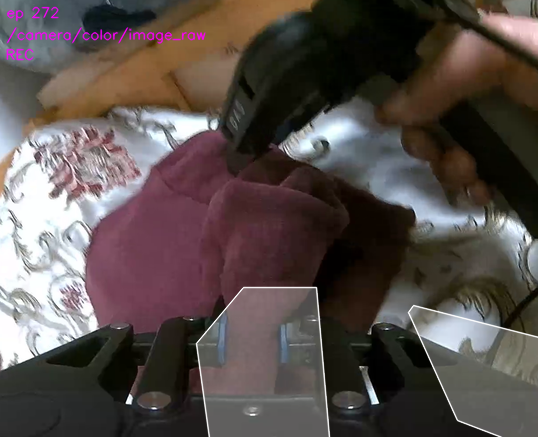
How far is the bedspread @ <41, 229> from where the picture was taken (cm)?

37.0 cm

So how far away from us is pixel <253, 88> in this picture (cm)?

12.2 cm

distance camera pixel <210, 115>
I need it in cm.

41.5 cm

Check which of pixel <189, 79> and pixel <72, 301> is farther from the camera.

Pixel <189, 79>

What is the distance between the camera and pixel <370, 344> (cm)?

9.2 cm

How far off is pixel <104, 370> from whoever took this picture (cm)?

6.6 cm

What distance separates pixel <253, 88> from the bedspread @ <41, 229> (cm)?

39.7 cm

